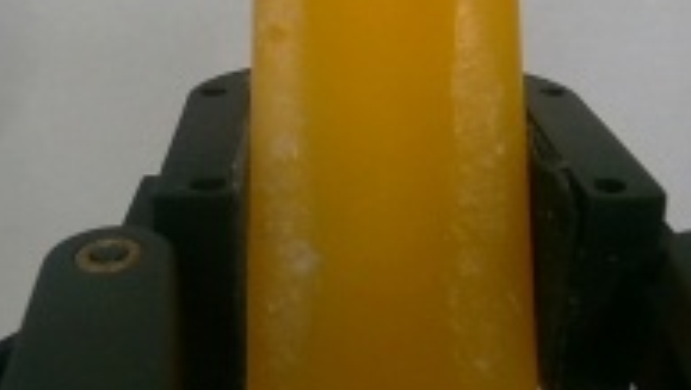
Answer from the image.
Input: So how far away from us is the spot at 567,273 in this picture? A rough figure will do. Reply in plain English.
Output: In this image, the depth of the spot at 567,273 is roughly 0.08 m.
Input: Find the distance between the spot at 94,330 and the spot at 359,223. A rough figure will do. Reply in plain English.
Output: The vector from the spot at 94,330 to the spot at 359,223 has a length of 0.03 m.
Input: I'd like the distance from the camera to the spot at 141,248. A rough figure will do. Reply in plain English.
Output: As far as I can tell, the spot at 141,248 is 0.08 m from the camera.
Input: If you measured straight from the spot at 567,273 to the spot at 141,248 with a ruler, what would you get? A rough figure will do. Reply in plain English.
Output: The segment joining the spot at 567,273 and the spot at 141,248 has a length of 0.04 m.
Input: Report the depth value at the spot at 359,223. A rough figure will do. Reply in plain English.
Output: The distance between the camera and the spot at 359,223 comes out to 0.09 m.
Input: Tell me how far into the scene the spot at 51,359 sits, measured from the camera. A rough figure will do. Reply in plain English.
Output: The spot at 51,359 appears at a camera distance of 0.06 m.
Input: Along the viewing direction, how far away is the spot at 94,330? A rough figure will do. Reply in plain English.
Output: The spot at 94,330 sits 0.07 m from the camera.
